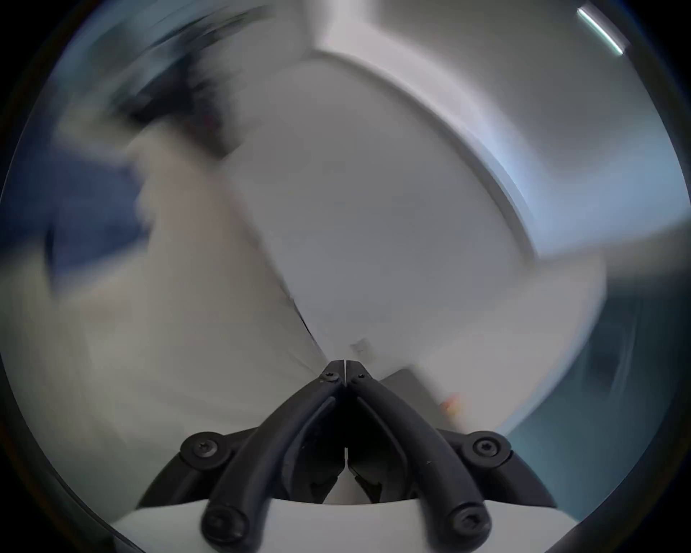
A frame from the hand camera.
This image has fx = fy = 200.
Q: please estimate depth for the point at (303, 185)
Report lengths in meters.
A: The camera is 1.370 m from the point at (303, 185).
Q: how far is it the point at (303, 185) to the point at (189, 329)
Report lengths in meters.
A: Looks like 1.275 m.
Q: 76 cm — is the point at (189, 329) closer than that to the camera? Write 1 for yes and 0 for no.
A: 1
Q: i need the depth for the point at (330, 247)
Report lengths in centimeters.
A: About 134.6 cm from the camera.
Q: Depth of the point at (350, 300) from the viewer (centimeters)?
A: The camera is 131.0 cm from the point at (350, 300).
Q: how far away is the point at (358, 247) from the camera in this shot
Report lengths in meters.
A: Looks like 1.327 m.
